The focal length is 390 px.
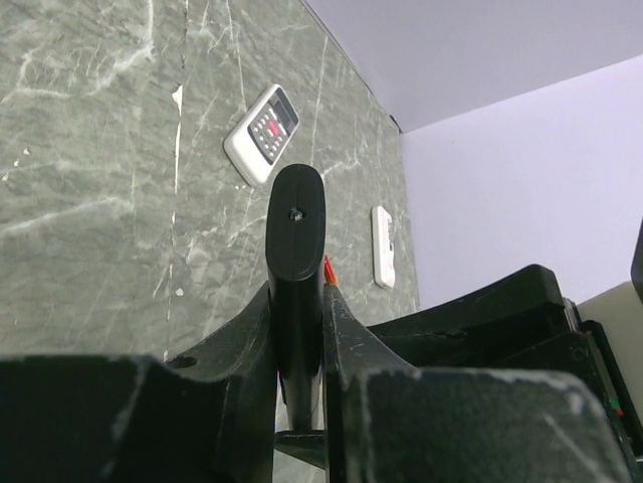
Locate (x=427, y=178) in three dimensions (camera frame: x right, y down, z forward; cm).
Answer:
(24.1, -14.7, 88.2)

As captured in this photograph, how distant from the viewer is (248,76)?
1.376ft

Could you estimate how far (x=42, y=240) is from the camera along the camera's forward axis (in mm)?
216

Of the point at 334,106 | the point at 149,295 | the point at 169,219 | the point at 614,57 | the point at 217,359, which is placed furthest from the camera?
the point at 614,57

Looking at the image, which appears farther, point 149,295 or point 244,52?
point 244,52

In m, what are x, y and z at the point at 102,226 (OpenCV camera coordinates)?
(-0.138, -0.011, 0.248)

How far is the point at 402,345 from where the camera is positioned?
18.1 cm

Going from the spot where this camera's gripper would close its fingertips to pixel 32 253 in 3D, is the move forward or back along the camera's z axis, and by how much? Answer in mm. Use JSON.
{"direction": "forward", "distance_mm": 61}

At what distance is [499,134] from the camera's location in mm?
820

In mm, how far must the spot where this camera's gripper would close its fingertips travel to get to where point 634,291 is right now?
128

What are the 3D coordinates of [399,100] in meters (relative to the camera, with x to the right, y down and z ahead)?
(0.169, -0.308, 0.839)

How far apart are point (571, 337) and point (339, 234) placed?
39.3cm

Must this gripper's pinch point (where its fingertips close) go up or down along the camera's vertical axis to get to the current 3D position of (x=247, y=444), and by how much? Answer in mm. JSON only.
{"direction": "down", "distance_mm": 18}

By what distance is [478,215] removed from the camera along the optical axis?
0.805 meters

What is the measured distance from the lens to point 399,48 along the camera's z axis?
27.96 inches

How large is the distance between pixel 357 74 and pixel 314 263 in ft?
2.332

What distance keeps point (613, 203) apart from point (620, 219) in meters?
0.031

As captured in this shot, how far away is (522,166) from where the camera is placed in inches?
30.75

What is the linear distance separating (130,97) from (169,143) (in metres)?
0.042

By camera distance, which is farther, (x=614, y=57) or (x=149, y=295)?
(x=614, y=57)

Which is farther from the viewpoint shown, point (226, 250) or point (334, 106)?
point (334, 106)

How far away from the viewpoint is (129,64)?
0.946ft

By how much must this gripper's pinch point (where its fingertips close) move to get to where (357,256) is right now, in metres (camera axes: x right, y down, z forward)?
(0.059, 0.000, 0.420)

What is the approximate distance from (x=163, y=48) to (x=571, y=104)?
76.9 cm

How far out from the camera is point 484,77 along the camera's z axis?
776 millimetres

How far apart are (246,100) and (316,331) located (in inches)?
13.94

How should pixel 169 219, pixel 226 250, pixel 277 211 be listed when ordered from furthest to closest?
pixel 226 250 → pixel 169 219 → pixel 277 211
